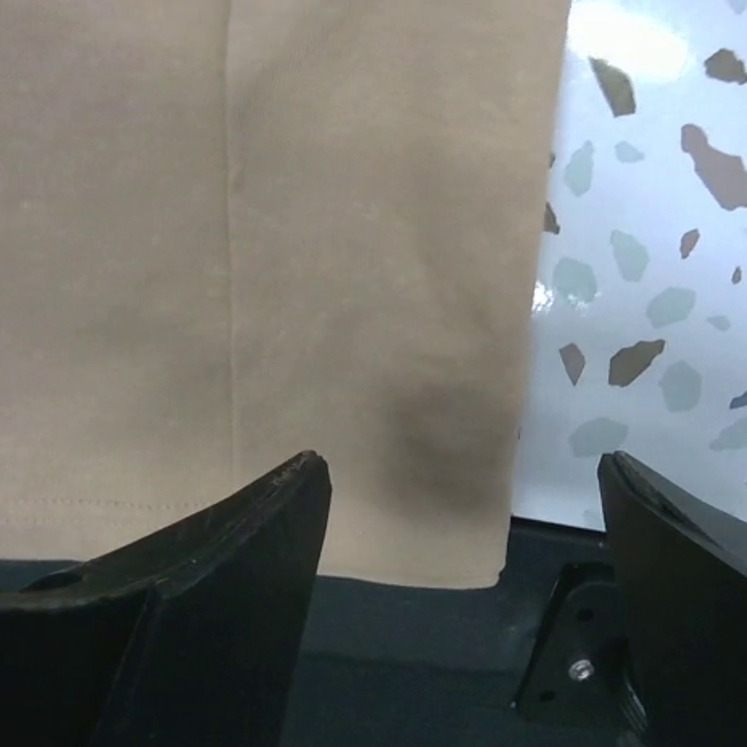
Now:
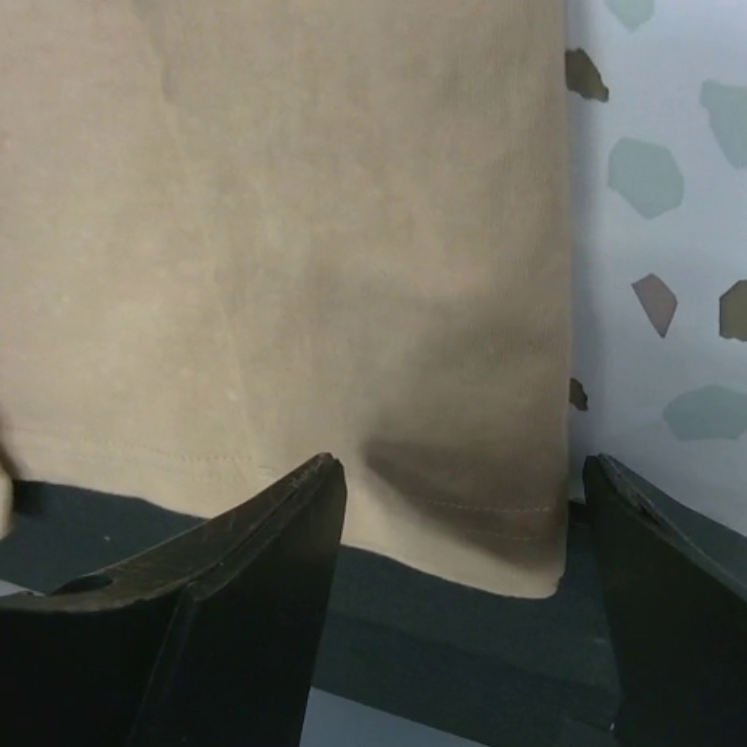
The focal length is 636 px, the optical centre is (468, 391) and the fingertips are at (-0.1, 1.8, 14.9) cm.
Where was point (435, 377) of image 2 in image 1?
[422, 417]
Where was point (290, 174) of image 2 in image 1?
[330, 259]
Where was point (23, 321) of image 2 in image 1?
out of view
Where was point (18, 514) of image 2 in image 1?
out of view
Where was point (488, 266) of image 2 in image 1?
[484, 332]
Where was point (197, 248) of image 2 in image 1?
[220, 312]
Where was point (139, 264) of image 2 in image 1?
[148, 323]
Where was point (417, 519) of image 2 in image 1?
[386, 530]
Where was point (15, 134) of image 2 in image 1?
[39, 198]
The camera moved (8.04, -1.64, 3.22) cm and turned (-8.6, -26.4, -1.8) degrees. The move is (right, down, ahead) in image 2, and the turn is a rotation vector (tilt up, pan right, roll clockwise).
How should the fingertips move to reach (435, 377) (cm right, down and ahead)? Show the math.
Match in image 1: (422, 417)
Lens distortion: small
With the camera's turn undone = (422, 417) rotated by (8.6, 26.4, 1.8) degrees = (730, 321)
Disparity in x = 730 - 435 = 295 px
Pixels from centre = 730 - 468 = 262 px
Depth = (focal length · move right - pixels from centre · move ahead) / disparity = (636 · 8.04 - 262 · 3.22) / 295 = (5113.44 - 843.64) / 295 = 4269.8 / 295 = 14.5 cm
Right of the camera = (x - centre x) · depth / focal length = (435 - 468) · 14.5 / 636 = -0.8 cm
Down from the camera = (y - centre y) · depth / focal length = (377 - 391) · 14.5 / 636 = -0.3 cm
Offset = (right, down, depth) - fingertips = (-0.8, -0.3, 14.5) - (-0.1, 1.8, 14.9) = (-0.7, -2.1, -0.4) cm
Between the fingers? maybe
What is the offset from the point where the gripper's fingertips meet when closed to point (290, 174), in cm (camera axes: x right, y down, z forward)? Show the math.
Match in image 1: (330, 259)
Lens distortion: small
With the camera's turn undone = (330, 259) rotated by (8.6, 26.4, 1.8) degrees = (636, 152)
Disparity in x = 636 - 290 = 346 px
Pixels from centre = 636 - 468 = 168 px
Depth = (focal length · move right - pixels from centre · move ahead) / disparity = (636 · 8.04 - 168 · 3.22) / 346 = (5113.44 - 540.96) / 346 = 4572.48 / 346 = 13.2 cm
Right of the camera = (x - centre x) · depth / focal length = (290 - 468) · 13.2 / 636 = -3.7 cm
Down from the camera = (y - centre y) · depth / focal length = (174 - 391) · 13.2 / 636 = -4.5 cm
Offset = (right, down, depth) - fingertips = (-3.7, -4.5, 13.2) - (-0.1, 1.8, 14.9) = (-3.6, -6.3, -1.7) cm
Between the fingers? no
